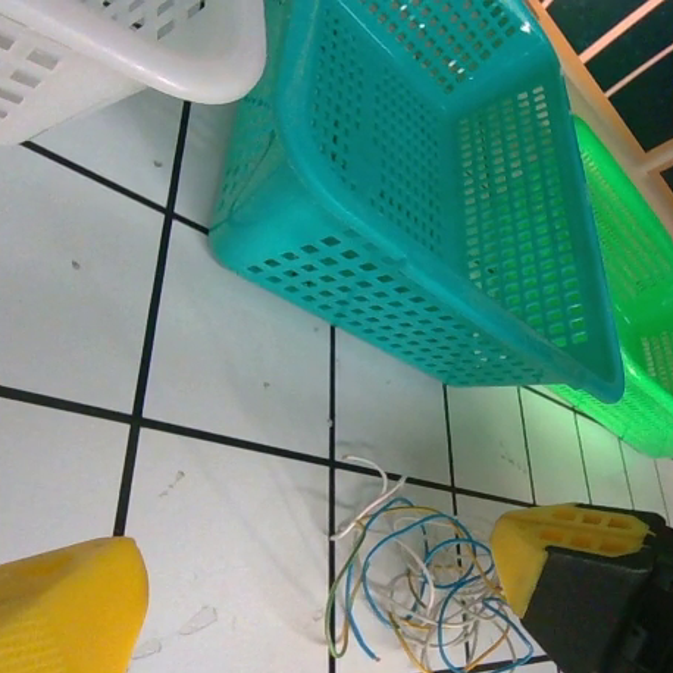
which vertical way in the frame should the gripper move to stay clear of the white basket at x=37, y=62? Down.
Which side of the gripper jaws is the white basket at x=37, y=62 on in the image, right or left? Left.
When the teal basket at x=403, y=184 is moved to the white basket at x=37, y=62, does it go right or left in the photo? Left.
